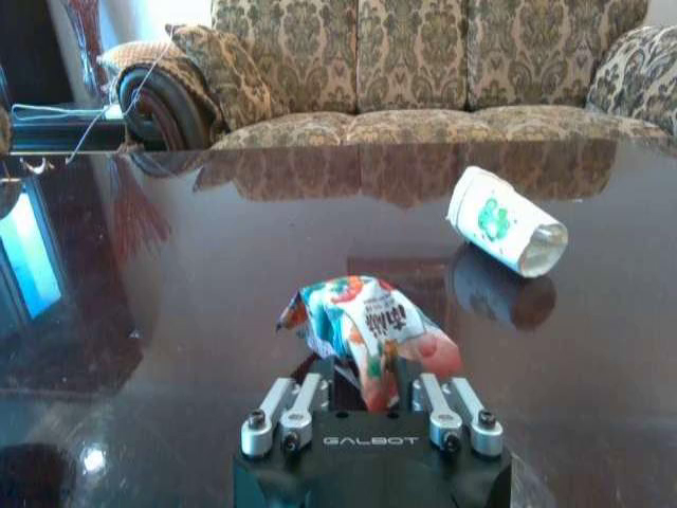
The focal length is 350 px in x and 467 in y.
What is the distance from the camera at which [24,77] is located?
76.23 inches

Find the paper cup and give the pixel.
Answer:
[504, 222]

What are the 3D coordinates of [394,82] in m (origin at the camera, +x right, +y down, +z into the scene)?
(0.251, -0.633, 1.634)

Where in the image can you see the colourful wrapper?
(370, 328)

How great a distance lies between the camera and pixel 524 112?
53.63 inches

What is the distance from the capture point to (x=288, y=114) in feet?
5.293

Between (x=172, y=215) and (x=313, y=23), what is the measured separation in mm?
1363

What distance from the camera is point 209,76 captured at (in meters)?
1.342

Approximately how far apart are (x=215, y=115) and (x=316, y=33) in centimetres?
62.4

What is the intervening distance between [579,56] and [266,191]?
62.54 inches

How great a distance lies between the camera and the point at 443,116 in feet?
4.318

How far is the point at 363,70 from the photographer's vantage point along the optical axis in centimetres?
165.0

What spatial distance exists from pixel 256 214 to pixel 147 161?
45.4cm

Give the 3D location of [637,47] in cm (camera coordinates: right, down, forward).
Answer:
(116.1, -62.3, 134.0)

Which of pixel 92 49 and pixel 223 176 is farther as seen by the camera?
pixel 92 49

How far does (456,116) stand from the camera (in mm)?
1333

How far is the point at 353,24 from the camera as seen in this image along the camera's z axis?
1.637 m

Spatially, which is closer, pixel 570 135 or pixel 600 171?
pixel 600 171

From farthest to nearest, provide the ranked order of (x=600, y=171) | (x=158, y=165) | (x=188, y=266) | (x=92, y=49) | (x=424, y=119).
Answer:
(x=92, y=49), (x=424, y=119), (x=158, y=165), (x=600, y=171), (x=188, y=266)
